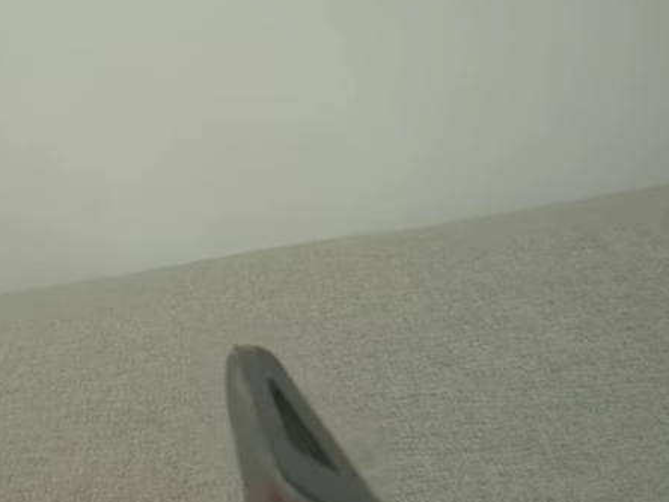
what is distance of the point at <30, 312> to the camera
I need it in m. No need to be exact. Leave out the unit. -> 0.39
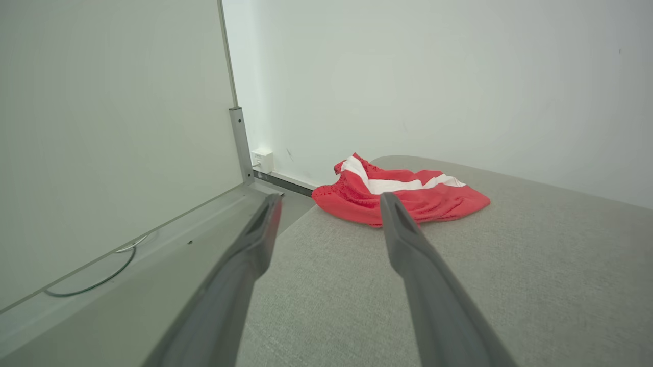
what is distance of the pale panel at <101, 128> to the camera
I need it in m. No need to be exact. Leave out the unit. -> 0.59
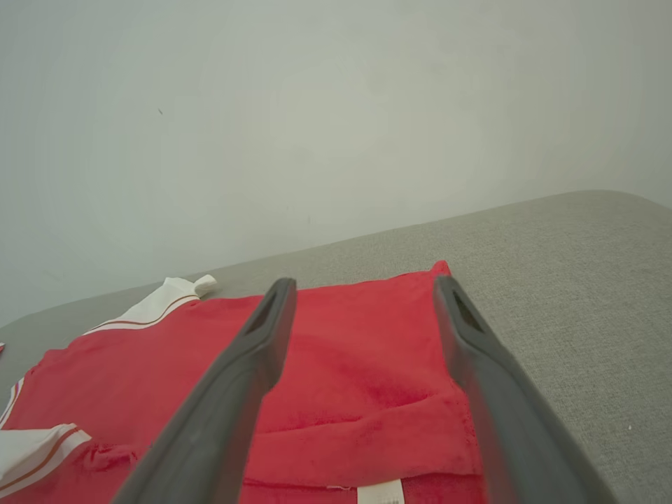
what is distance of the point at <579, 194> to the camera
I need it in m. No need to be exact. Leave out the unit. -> 0.47
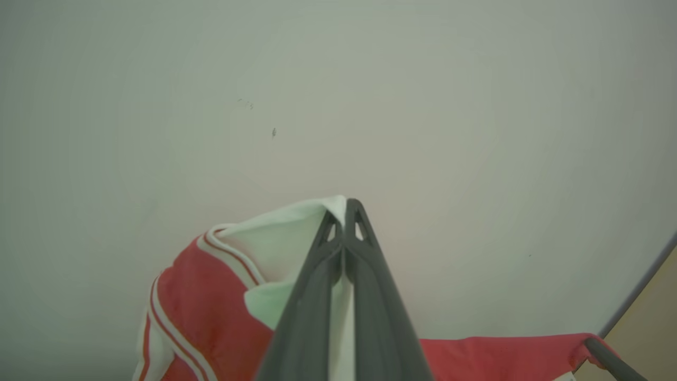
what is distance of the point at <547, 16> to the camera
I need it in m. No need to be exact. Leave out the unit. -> 0.31
